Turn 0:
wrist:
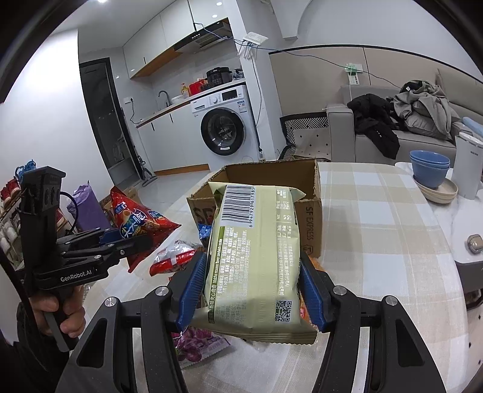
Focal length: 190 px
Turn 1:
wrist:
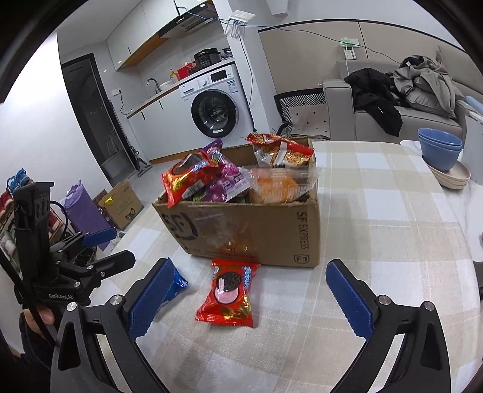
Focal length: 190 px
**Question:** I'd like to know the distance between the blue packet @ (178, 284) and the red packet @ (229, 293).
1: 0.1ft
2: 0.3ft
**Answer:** 2

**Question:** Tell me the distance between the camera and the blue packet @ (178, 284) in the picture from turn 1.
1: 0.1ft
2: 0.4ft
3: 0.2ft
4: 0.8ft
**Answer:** 4

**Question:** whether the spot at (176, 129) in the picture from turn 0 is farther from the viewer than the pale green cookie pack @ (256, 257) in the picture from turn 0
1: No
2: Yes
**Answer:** 2

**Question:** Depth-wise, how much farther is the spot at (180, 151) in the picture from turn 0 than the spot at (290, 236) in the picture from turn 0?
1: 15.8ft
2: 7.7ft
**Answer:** 2

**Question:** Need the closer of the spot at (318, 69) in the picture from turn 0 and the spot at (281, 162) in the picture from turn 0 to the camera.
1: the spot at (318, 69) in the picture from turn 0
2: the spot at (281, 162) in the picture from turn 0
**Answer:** 2

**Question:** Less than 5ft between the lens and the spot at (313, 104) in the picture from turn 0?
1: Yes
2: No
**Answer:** 2

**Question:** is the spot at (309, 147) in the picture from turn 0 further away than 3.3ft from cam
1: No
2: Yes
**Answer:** 2

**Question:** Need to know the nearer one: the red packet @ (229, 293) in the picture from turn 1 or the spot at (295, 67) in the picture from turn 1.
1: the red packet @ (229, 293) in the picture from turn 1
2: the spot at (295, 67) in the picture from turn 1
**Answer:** 1

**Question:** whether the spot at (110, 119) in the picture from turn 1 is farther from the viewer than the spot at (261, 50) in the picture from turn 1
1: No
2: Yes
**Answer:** 2

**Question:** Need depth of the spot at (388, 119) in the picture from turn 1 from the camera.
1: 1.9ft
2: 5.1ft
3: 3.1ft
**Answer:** 3

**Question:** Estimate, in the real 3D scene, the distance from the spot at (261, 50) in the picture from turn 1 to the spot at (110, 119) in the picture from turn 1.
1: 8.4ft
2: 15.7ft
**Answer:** 1

